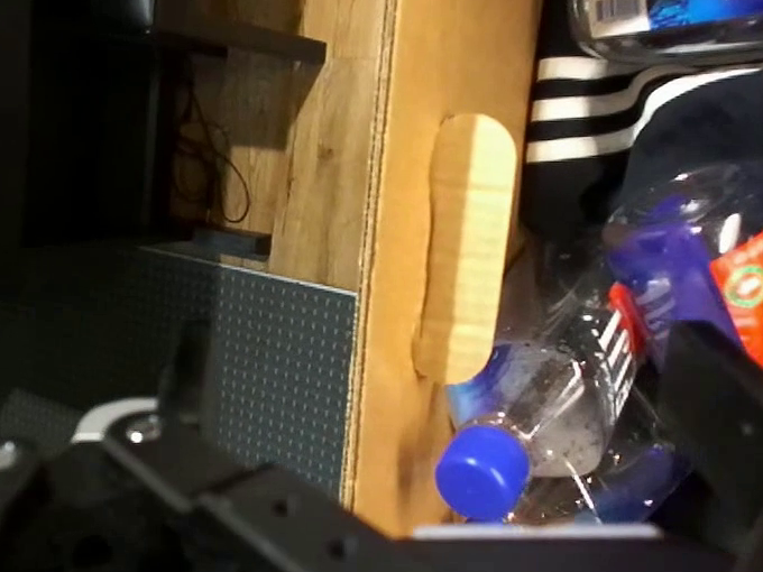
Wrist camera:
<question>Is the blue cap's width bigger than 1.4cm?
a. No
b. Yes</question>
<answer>b</answer>
